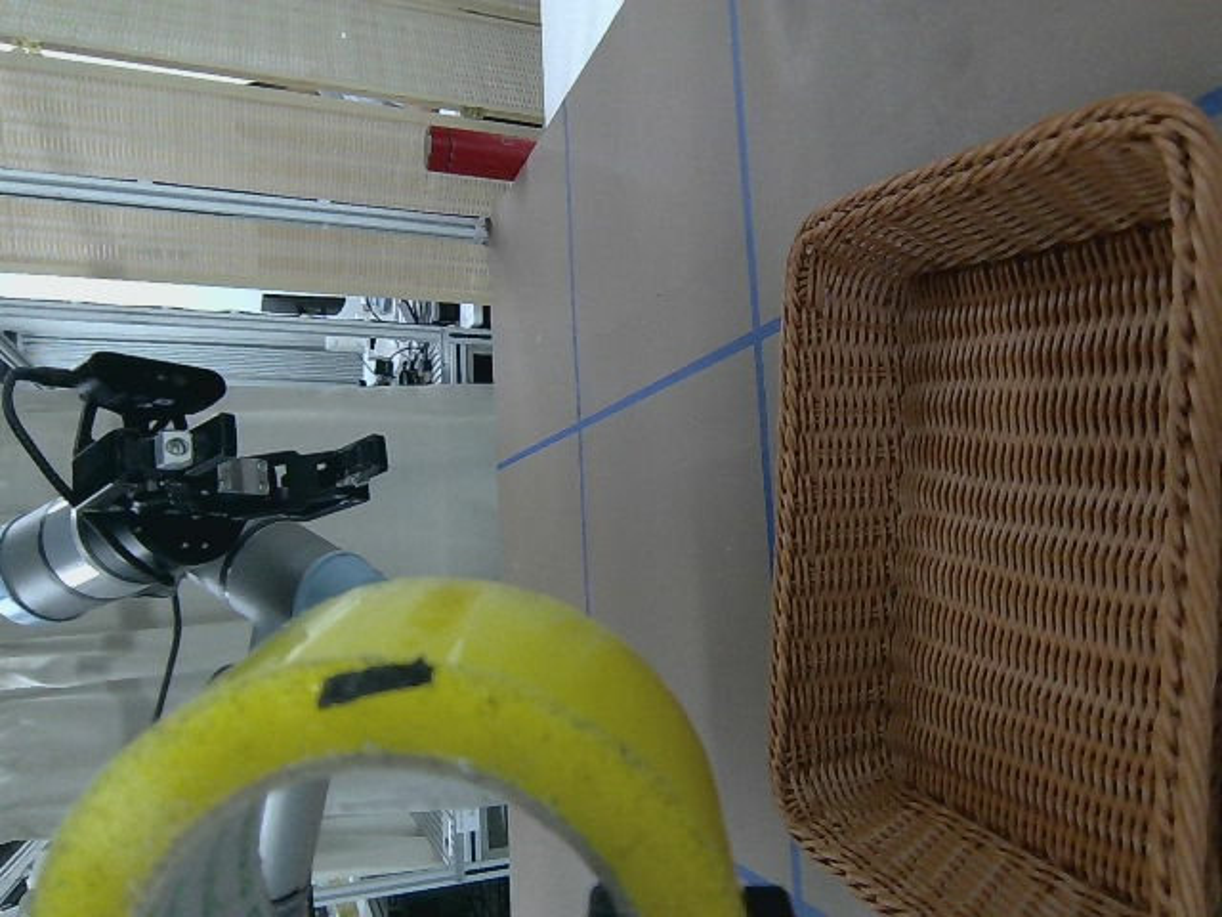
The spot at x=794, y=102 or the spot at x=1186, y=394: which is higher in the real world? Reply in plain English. The spot at x=1186, y=394 is higher.
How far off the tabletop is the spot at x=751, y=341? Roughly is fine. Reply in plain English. Its height is 0 centimetres.
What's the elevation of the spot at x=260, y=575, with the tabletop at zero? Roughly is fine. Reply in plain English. It's 34 centimetres up.
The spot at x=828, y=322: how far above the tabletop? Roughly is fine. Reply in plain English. It's 5 centimetres up.
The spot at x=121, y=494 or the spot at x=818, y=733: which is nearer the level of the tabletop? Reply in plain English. The spot at x=818, y=733 is lower.
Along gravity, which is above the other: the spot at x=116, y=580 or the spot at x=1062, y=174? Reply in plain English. It's the spot at x=116, y=580.
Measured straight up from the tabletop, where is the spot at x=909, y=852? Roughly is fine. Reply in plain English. Its height is 4 centimetres.
